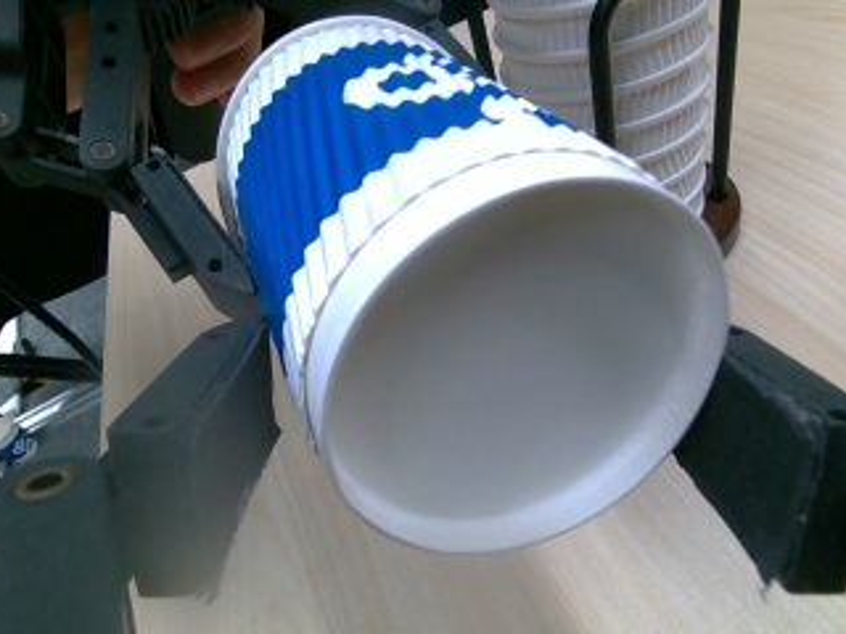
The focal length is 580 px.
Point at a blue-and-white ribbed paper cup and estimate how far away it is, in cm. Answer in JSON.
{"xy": [490, 276], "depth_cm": 6.3}
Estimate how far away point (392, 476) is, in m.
0.071
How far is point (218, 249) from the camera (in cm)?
12.3
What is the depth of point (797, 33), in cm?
35.6
